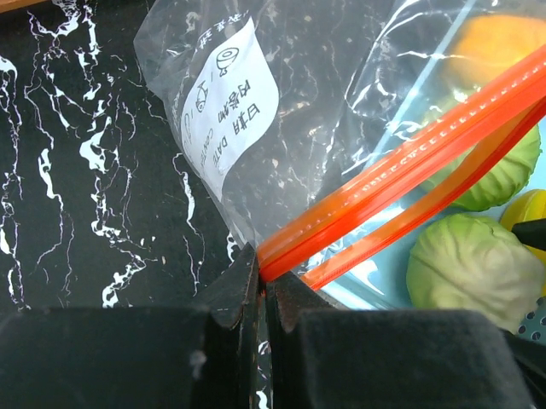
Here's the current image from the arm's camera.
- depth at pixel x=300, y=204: 31.9 cm
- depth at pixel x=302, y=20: 33.8 cm
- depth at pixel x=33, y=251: 33.9 cm
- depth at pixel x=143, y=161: 33.9 cm
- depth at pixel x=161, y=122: 34.0 cm
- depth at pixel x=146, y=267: 33.3 cm
